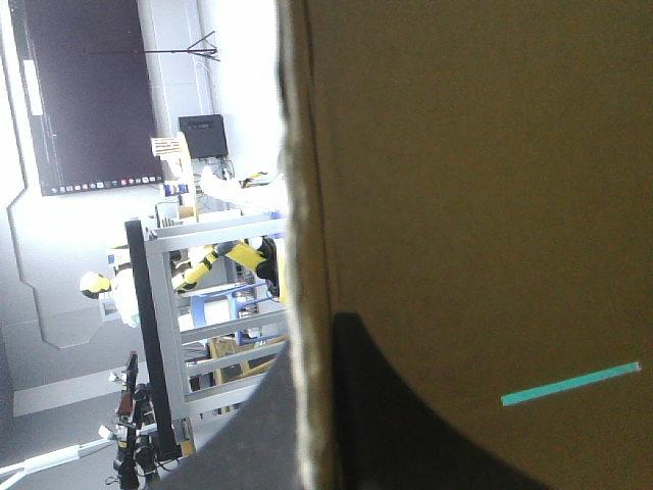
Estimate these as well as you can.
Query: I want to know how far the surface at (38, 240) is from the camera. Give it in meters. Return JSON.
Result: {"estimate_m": 5.327}
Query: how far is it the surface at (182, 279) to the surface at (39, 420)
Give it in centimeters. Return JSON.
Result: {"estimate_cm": 289.9}
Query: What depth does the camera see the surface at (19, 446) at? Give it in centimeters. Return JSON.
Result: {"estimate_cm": 456.8}
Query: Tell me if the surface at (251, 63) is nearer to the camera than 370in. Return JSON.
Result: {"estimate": true}
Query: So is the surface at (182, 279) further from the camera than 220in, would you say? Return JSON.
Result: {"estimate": false}
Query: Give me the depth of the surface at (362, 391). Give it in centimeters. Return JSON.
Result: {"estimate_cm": 8.2}
